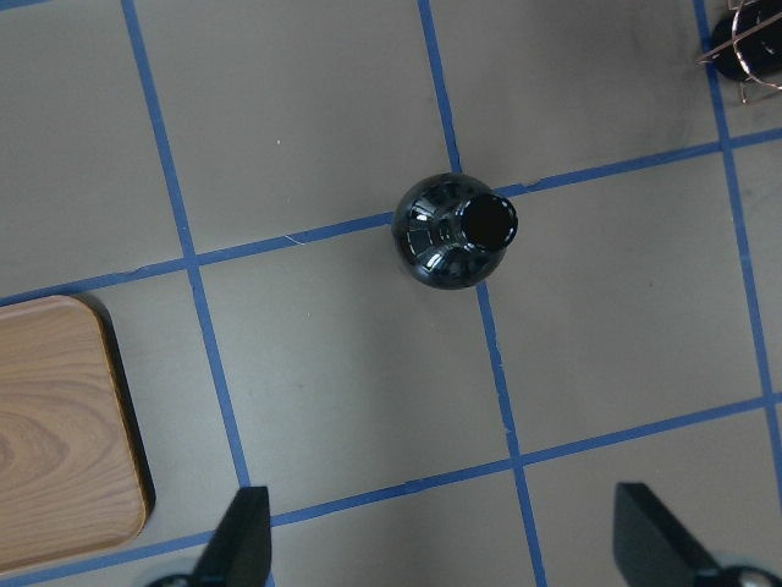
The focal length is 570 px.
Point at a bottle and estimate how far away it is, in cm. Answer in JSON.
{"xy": [452, 226], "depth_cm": 25.9}
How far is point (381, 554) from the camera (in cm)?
51.4
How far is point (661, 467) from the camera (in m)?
0.53
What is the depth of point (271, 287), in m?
0.49
